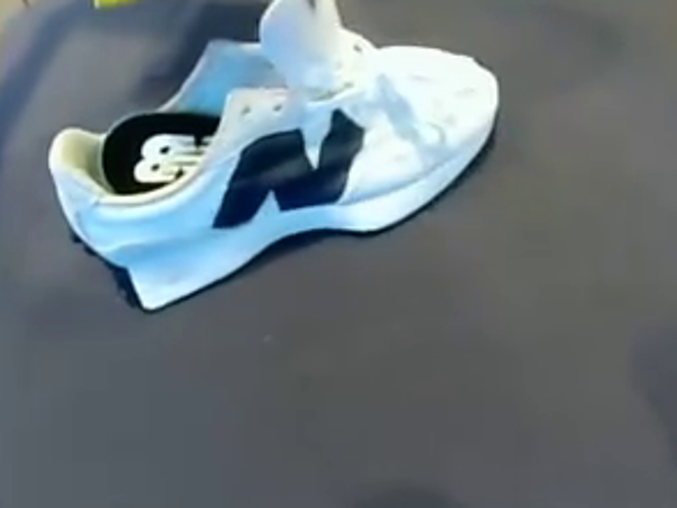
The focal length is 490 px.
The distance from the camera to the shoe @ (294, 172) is 27 cm.
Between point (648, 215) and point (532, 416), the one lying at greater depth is point (648, 215).
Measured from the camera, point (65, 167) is 23 cm away.
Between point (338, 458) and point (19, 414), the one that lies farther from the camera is point (19, 414).
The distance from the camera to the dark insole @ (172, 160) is 28 cm.
